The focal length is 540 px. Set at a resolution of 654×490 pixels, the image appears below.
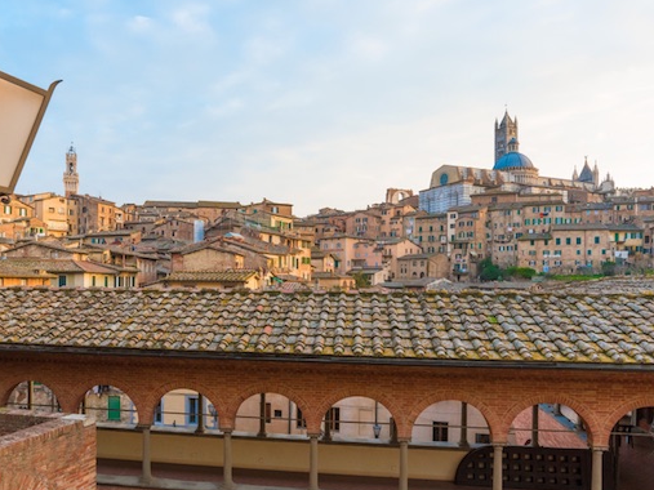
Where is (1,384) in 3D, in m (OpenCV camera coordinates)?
(-6.34, 2.73, 9.90)

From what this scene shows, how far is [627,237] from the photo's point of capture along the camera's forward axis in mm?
82739

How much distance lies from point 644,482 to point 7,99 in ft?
43.7

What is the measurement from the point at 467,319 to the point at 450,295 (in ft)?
3.20

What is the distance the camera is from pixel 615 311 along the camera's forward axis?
990 centimetres

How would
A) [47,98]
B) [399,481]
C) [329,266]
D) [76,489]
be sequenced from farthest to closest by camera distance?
1. [329,266]
2. [399,481]
3. [76,489]
4. [47,98]

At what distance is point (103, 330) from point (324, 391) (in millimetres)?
4009

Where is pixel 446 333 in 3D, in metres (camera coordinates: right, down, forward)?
(1.93, 1.45, 9.03)

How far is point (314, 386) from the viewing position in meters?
9.24

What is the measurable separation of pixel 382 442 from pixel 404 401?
241 cm

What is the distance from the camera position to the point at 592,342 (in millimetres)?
8673

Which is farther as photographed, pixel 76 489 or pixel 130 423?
pixel 130 423

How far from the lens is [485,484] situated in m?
10.9

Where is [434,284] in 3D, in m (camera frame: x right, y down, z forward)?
(9.88, 3.71, 51.72)

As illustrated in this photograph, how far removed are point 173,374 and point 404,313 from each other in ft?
14.1

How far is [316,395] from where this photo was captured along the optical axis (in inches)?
364

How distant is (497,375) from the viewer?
29.7 ft

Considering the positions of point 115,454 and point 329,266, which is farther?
point 329,266

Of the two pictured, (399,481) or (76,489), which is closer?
(76,489)

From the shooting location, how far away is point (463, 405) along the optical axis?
11429 millimetres

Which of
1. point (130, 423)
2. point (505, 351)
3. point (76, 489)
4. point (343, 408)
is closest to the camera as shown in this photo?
point (76, 489)

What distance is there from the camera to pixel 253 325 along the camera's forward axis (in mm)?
9271

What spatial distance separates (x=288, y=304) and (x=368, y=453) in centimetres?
362
